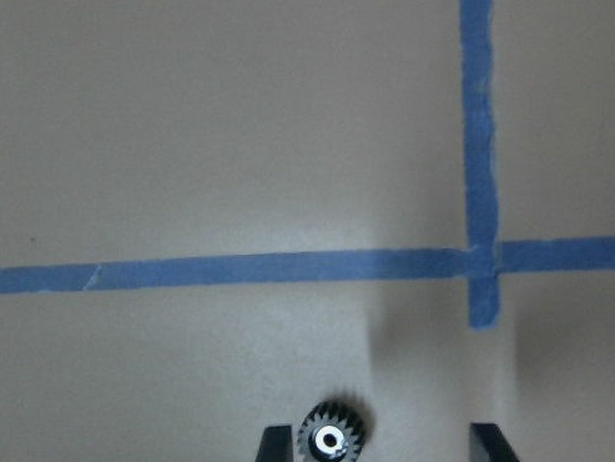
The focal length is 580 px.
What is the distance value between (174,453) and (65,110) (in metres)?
0.13

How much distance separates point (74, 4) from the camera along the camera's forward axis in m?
0.21

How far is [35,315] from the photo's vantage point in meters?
0.23

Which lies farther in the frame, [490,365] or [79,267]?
[79,267]

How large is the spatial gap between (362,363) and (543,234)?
7.2 cm

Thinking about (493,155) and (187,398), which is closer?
(493,155)

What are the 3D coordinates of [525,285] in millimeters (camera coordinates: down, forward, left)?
(17, 178, -68)

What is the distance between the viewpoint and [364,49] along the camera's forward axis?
185 millimetres

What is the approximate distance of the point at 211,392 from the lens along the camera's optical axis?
8.29 inches

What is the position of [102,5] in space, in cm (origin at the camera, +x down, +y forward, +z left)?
(-7.8, 20.8, 7.1)

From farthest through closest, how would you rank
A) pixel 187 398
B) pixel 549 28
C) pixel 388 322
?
pixel 187 398 > pixel 388 322 > pixel 549 28

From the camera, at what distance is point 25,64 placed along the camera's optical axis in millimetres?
218

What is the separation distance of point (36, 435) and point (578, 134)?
226 millimetres

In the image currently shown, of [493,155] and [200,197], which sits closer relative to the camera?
[493,155]

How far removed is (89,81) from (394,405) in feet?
0.51

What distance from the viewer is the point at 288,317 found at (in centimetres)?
20.0

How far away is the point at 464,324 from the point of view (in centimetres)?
18.4

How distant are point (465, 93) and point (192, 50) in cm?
9.2

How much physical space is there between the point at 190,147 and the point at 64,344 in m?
0.09

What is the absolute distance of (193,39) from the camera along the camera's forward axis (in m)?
0.20

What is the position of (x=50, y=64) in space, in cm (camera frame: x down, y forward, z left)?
(-6.0, 21.6, 9.2)

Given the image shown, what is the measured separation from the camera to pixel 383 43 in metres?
0.18

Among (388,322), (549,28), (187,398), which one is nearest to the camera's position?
(549,28)
